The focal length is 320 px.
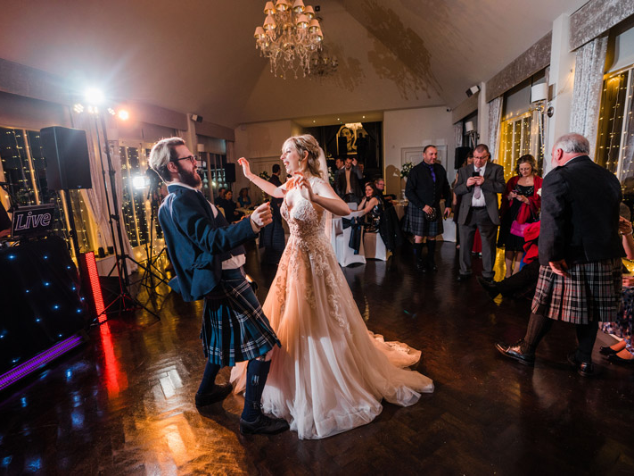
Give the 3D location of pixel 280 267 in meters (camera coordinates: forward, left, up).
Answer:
(2.16, 0.25, -0.20)

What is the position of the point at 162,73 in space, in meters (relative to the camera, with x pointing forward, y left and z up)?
(6.39, 3.13, 3.31)

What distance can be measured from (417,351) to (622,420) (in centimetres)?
119

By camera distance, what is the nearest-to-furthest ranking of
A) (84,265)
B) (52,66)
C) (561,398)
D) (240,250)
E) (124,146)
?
(240,250) → (561,398) → (84,265) → (52,66) → (124,146)

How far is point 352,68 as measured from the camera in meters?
9.44

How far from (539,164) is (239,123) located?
9278 mm

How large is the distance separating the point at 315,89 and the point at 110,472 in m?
10.2

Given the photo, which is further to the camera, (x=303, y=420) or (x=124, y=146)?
(x=124, y=146)

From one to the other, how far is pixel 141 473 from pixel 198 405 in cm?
52

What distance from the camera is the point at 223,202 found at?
7.98 meters

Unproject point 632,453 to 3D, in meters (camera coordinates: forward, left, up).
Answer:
(1.73, -1.61, -1.10)

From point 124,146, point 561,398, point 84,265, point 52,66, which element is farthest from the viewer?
point 124,146

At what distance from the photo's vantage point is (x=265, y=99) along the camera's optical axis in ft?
34.2

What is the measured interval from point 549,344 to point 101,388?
370 cm

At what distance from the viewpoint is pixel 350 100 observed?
10.3 metres

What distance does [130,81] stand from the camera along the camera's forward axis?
5.89 m

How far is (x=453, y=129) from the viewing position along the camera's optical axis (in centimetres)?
1031

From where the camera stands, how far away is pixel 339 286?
2115 mm

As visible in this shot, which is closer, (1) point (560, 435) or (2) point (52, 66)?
(1) point (560, 435)

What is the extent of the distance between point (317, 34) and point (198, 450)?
6.73 meters

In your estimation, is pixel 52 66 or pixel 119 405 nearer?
pixel 119 405

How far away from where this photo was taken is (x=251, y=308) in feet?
5.81

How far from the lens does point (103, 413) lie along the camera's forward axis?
7.13 ft
